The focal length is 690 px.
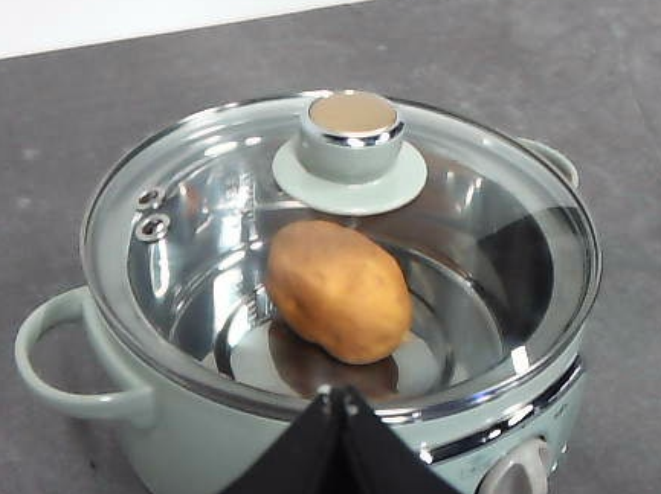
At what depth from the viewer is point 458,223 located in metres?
0.405

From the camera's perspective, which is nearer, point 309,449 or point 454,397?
point 309,449

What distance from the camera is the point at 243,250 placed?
0.407 metres

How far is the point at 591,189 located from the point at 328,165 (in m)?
0.372

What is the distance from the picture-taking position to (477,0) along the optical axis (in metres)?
0.902

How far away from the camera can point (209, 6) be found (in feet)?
2.617

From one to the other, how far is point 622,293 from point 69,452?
381 millimetres

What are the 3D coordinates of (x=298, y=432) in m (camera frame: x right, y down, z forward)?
(-0.005, 0.029, 0.108)

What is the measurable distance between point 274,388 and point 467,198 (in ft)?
0.505

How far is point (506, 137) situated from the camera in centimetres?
39.4

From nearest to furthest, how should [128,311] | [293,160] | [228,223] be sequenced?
1. [128,311]
2. [293,160]
3. [228,223]

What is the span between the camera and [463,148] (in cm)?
39.7

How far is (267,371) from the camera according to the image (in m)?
0.393

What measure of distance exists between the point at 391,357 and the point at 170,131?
0.182 m

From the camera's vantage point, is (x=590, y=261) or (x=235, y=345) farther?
(x=235, y=345)

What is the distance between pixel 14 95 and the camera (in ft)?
2.243

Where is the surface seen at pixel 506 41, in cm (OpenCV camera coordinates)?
(20.3, -23.7, 81.0)

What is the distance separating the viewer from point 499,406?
0.863ft

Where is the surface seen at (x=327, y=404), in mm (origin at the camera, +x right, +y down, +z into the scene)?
(-1, 27, 119)

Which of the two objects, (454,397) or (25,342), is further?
(25,342)

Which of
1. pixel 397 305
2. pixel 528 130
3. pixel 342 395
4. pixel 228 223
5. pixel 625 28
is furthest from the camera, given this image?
pixel 625 28

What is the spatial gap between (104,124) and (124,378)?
1.395 ft

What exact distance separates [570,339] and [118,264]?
7.79 inches
